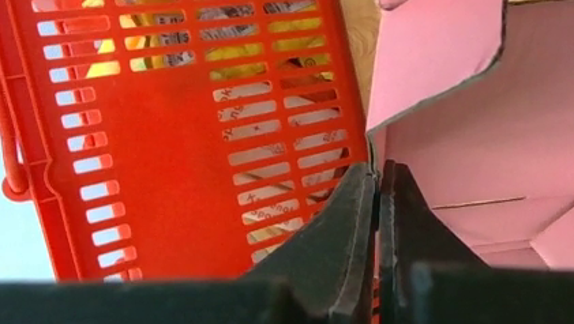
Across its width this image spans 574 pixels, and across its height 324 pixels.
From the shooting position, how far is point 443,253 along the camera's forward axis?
8.5cm

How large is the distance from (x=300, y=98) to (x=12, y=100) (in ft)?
0.63

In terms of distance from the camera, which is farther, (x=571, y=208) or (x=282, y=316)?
(x=571, y=208)

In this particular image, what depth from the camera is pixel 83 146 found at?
1.352 ft

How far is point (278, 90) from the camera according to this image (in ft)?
1.45

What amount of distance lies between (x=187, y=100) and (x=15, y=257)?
44.4 centimetres

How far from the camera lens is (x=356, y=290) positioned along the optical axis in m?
0.07

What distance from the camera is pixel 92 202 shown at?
416mm

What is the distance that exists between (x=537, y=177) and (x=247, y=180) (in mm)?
277

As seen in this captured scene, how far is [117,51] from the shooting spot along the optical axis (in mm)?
410

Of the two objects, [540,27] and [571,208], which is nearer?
[540,27]

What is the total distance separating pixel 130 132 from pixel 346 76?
16.4cm

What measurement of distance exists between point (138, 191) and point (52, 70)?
9.7 cm

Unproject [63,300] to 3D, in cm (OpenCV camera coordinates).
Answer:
(-1.3, 0.8, 3.6)

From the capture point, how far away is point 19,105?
1.289 ft

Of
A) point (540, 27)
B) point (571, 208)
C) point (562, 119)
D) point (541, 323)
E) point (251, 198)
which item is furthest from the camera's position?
point (251, 198)

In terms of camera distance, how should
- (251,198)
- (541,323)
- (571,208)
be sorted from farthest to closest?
1. (251,198)
2. (571,208)
3. (541,323)

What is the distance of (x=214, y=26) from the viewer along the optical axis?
0.43 m

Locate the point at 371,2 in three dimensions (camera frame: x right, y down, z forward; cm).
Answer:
(5.8, -10.9, 38.7)

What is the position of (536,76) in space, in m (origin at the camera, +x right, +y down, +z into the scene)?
(0.062, -0.021, 0.138)

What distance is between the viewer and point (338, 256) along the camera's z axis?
8.7 centimetres

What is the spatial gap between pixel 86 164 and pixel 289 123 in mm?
143

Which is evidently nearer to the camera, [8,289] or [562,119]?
[8,289]
